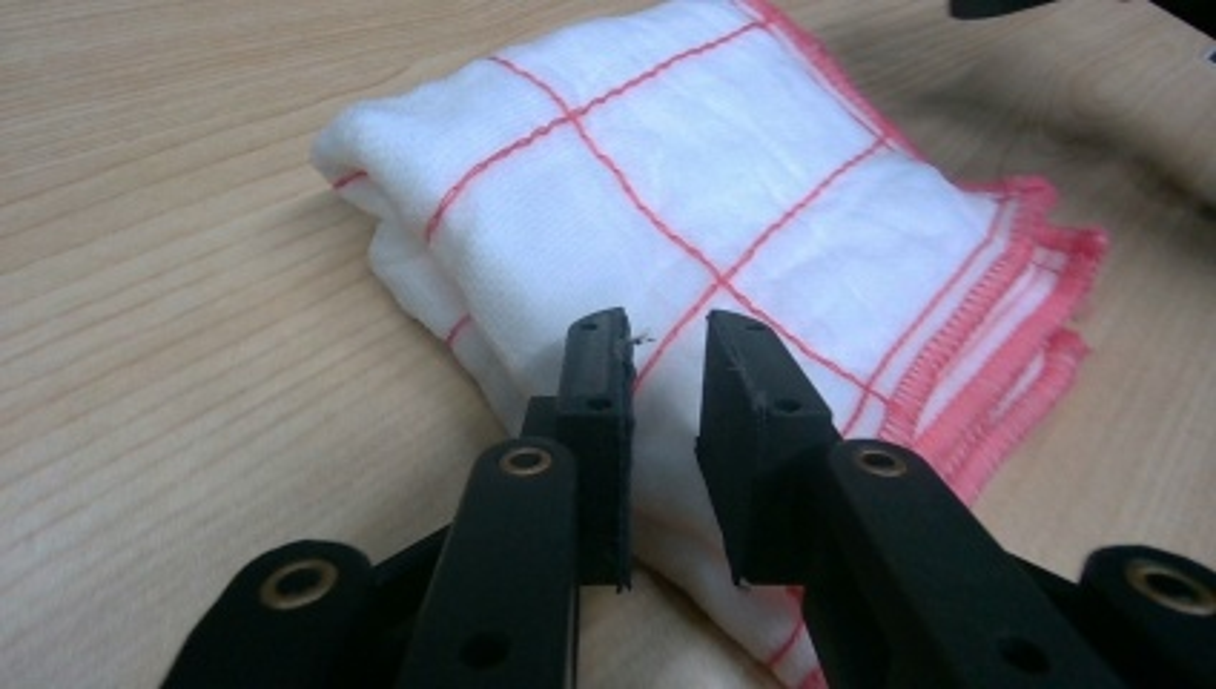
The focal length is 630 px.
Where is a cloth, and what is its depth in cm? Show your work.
Position in the image: (652, 165)
Opposite edges: (481, 61), (980, 489)
Size in pixels = √((980 − 481)² + (489 − 61)²) = 657 px
True size ≈ 14.1 cm
Depth = focal length × true size / size in pixels = 630 × 14.1 / 657 = 13.5 cm
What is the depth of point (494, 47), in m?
0.185
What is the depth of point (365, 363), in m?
0.122
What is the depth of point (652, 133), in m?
0.134
